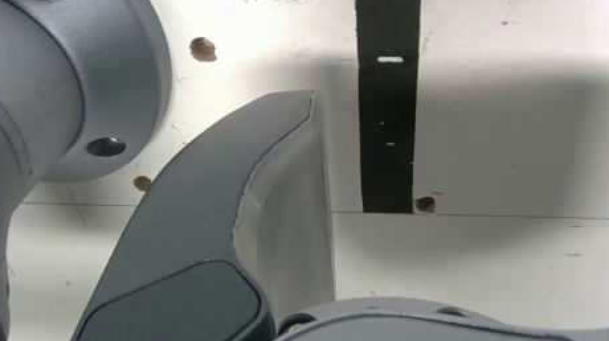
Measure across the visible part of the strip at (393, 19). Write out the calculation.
Physical size ≈ 2.0 cm
Edge pixels: (356, 19), (420, 19)
Size in the image = 420 - 356 = 64 px
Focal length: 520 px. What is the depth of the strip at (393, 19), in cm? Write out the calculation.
Distance = focal length * physical size / size in the image = 520 * 2.0 / 64 = 16.2 cm
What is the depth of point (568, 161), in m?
0.19
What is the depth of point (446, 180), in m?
0.20
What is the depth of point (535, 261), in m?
0.22
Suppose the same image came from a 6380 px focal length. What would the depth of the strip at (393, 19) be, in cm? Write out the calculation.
Distance = focal length * physical size / size in the image = 6380 * 2.0 / 64 = 199.4 cm
